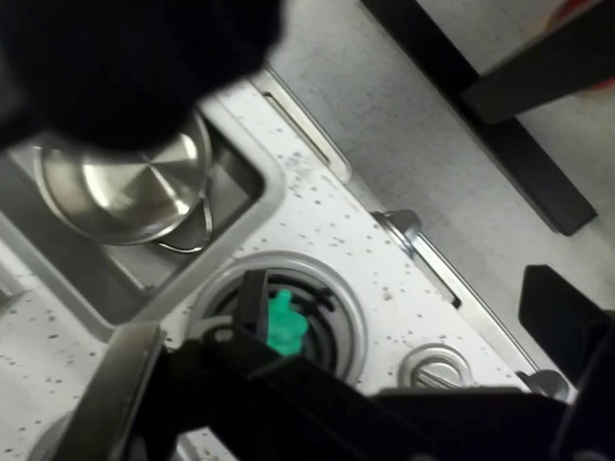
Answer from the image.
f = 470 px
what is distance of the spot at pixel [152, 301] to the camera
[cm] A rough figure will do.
37 cm
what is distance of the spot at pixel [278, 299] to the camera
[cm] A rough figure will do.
34 cm
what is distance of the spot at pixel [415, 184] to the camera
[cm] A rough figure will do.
97 cm
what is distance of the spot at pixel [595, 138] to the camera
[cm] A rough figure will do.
97 cm
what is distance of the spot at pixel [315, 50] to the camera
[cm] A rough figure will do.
94 cm
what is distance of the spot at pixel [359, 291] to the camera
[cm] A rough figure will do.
37 cm
